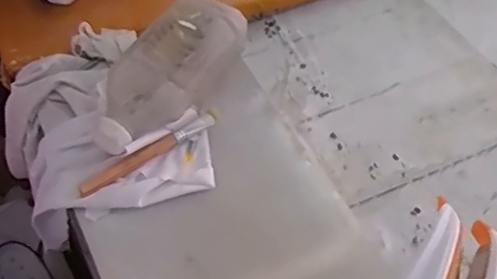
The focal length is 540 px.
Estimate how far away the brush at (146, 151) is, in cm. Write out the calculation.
Edges: (78, 192), (214, 116)
True span parallel to the image plane ≈ 16.2 cm
Span in pixels = √((214 - 78)² + (192 - 116)²) = 156 px
Depth = focal length · true span / span in pixels = 540 · 16.2 / 156 = 56.1 cm
